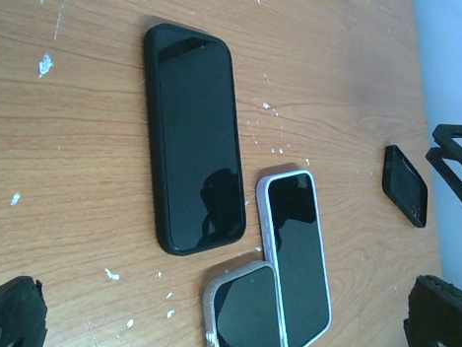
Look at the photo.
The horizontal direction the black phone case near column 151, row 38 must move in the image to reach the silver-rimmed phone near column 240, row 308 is right.
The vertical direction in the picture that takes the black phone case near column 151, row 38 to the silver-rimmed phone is down.
